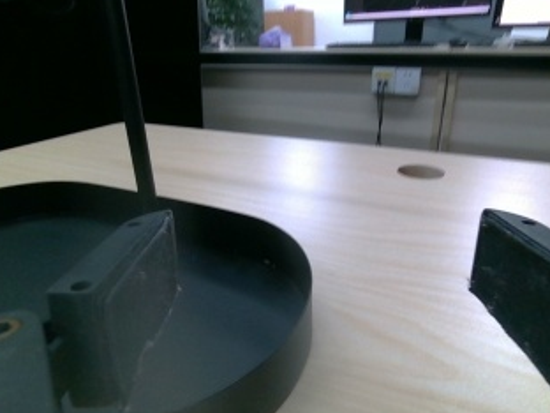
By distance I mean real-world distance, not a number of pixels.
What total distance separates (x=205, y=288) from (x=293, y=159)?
10.68 inches

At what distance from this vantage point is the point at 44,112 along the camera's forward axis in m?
0.998

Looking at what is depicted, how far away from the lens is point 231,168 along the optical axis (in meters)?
0.443

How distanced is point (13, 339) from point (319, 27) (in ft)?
6.449

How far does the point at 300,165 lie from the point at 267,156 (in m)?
0.060

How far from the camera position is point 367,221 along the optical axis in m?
0.306

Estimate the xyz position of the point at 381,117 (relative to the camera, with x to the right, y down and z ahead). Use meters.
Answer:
(0.404, -0.337, 1.430)

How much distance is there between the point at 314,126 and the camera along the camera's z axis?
1598 mm

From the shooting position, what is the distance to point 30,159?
50.7cm

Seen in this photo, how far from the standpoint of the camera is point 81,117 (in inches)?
42.67

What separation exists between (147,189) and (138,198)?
0.41 inches

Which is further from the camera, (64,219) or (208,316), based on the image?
(64,219)

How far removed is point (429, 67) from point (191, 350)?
53.59 inches

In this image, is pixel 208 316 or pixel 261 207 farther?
pixel 261 207

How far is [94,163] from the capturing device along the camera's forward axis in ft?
1.591

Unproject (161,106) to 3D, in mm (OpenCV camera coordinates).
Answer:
(-416, -367, 1425)

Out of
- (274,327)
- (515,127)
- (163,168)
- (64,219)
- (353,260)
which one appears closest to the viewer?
(274,327)

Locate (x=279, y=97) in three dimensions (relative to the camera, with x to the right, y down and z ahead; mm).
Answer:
(21, -462, 1630)

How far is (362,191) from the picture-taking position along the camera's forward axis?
36.3cm

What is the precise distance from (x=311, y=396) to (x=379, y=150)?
379 millimetres

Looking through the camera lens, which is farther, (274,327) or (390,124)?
(390,124)

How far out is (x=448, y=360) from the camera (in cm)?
17.3

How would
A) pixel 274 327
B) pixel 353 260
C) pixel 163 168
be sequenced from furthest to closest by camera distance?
pixel 163 168 > pixel 353 260 > pixel 274 327
